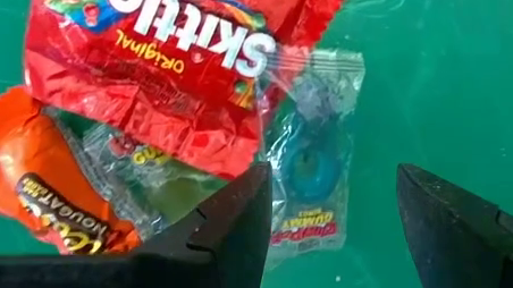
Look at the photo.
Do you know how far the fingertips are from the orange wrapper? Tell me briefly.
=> Approximately 0.090 meters.
